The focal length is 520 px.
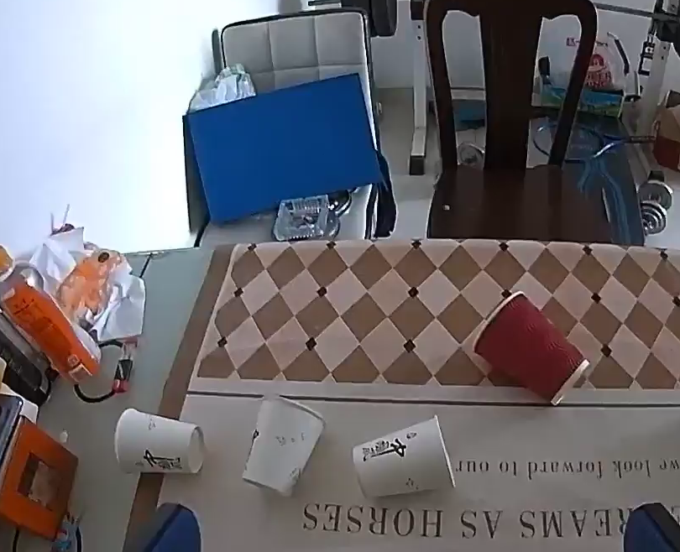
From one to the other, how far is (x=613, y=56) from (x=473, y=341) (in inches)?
70.81

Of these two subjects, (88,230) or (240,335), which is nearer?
(240,335)

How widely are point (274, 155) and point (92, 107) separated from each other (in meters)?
0.509

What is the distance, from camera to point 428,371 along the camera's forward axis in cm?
59.3

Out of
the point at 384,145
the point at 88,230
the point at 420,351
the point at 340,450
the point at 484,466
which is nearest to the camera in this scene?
the point at 484,466

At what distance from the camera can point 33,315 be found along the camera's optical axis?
0.557 m

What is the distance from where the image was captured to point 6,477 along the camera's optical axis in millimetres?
451

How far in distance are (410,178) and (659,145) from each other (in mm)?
1124

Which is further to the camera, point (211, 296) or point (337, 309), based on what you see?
point (211, 296)

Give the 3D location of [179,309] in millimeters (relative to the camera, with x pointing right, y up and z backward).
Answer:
(-235, -44, -727)

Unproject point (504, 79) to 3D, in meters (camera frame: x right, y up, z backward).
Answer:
(0.399, 0.517, -1.210)

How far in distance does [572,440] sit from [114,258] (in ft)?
2.277

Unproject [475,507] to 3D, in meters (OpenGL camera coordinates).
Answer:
(0.135, -0.233, -0.472)

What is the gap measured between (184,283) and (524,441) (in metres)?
0.530

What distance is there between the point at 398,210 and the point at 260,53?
0.823 metres

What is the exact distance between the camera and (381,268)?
715 millimetres

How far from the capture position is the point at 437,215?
1272 mm

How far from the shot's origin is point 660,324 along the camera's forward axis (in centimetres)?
58.0

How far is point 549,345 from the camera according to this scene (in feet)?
1.674

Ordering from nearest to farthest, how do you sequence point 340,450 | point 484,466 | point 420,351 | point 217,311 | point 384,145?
point 484,466 < point 340,450 < point 420,351 < point 217,311 < point 384,145

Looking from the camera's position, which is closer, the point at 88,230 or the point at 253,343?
the point at 253,343

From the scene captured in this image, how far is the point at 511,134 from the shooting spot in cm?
129.7

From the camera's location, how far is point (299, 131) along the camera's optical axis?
4.117 ft
